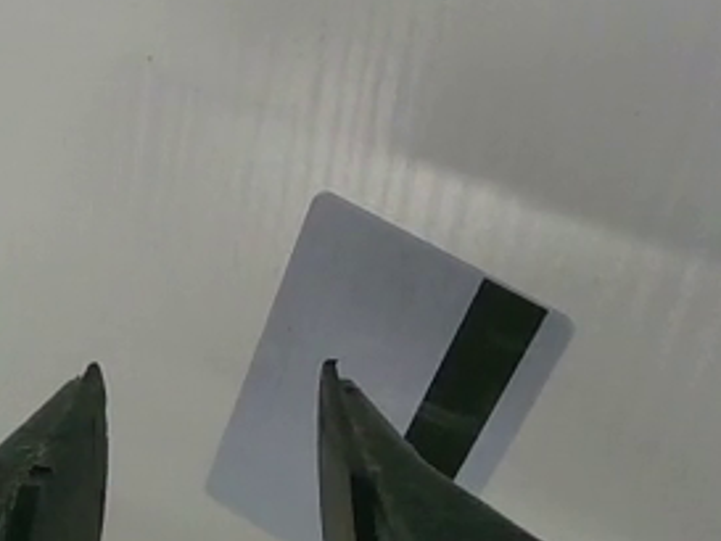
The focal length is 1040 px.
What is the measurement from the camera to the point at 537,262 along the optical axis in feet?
0.619

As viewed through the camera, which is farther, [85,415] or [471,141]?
[471,141]

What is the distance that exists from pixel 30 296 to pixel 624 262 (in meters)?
0.135

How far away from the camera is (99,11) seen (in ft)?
0.657

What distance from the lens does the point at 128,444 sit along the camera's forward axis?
0.808ft

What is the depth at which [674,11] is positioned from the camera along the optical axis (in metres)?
0.163

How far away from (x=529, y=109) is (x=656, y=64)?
21 mm

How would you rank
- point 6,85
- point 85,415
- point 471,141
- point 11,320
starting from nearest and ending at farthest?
point 85,415 < point 471,141 < point 6,85 < point 11,320

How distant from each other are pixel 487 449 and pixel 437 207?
0.168ft

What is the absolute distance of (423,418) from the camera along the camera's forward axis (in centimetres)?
21.1

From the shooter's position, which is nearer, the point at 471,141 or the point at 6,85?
the point at 471,141

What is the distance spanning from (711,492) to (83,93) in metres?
0.144

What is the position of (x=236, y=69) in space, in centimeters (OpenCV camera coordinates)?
(-2.4, -3.8, 19.5)

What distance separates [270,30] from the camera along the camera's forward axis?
0.620ft

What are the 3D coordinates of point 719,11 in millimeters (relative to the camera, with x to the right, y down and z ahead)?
(54, -39, 161)

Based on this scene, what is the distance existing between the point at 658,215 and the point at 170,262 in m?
0.099

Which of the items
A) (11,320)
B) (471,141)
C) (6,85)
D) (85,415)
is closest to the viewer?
(85,415)

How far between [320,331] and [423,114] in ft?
0.170

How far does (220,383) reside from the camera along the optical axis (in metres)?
0.228

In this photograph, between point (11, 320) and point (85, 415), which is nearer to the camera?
point (85, 415)

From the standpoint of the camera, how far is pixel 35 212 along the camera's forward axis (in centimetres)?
22.8

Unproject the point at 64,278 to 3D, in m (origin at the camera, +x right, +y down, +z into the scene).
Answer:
(-0.068, 0.002, 0.233)

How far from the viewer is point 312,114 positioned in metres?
0.193
